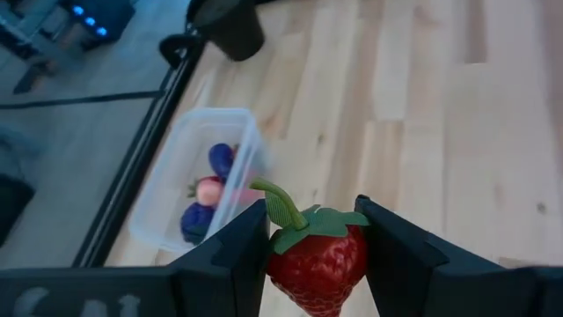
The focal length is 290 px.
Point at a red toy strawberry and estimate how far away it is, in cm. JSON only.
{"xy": [318, 263], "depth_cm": 8.1}
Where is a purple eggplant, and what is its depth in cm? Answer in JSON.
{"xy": [222, 154], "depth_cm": 39.1}
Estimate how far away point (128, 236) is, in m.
0.431
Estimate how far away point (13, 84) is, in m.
3.321
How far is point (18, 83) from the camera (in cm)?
337.2
